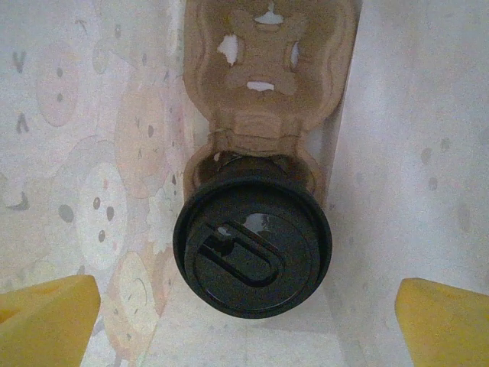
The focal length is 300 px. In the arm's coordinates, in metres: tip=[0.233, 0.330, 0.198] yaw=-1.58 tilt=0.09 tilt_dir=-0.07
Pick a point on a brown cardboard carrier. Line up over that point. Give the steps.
Brown cardboard carrier: at (254, 122)
Spot straight below the gripper: (246, 204)
Gap right in the image: about 0.006 m
Gap up in the image: about 0.027 m
Image right, in the arm's axes = (cos(yaw), sin(yaw)) = (cos(-1.58), sin(-1.58)) = (-0.009, -1.000)
Image up, in the arm's axes = (-sin(yaw), cos(yaw)) = (1.000, -0.009)
Move = gap right * image right + gap up * image up = 0.006 * (-0.009, -1.000) + 0.027 * (1.000, -0.009) = (0.027, -0.006) m
New position = tip + move = (0.233, 0.330) + (0.027, -0.006) = (0.260, 0.324) m
Length of the move = sqrt(0.027^2 + (-0.006)^2) = 0.028 m
Already lined up (within 0.02 m)? 0.028 >= 0.02, so no
